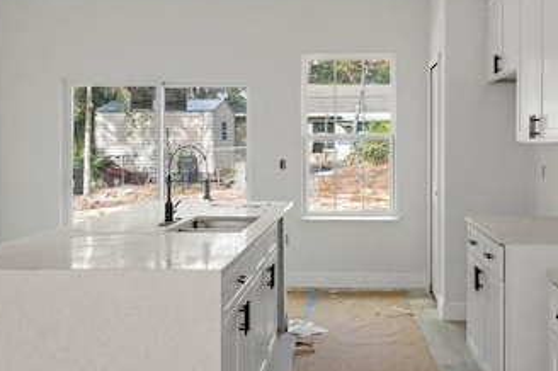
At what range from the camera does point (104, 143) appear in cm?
603

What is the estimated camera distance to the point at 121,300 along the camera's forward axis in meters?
2.13

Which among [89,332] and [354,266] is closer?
[89,332]

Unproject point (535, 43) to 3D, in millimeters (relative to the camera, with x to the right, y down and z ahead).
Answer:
(1417, -786, 3096)

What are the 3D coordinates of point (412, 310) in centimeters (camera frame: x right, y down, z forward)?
(110, 101, 480)

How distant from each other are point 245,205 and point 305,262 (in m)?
1.59

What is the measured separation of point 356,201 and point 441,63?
1.68 m

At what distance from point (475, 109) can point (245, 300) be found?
2.56 meters

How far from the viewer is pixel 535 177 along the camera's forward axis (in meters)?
4.21

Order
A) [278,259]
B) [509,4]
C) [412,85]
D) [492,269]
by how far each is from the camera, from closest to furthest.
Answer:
[492,269] < [509,4] < [278,259] < [412,85]

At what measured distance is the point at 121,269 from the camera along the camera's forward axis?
2142mm

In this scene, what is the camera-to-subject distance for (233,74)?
18.6 feet

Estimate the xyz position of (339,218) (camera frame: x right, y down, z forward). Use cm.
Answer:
(58, 31, 560)

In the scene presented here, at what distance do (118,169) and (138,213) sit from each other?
2347mm

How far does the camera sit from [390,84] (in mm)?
5482

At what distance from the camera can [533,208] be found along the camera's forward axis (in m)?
4.23

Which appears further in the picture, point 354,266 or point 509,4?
point 354,266

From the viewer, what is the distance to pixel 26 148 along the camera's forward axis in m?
6.00

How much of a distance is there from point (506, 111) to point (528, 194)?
0.66 m

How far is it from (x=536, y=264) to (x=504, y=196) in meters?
1.83

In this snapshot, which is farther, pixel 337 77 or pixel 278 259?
pixel 337 77

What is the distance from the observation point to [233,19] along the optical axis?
5611 mm

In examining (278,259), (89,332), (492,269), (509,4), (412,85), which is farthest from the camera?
(412,85)
